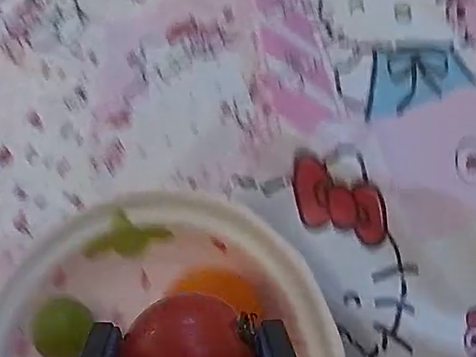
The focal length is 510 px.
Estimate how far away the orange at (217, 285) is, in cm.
19.9
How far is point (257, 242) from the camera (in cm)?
20.4
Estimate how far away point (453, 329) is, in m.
0.159
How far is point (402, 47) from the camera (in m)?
0.208
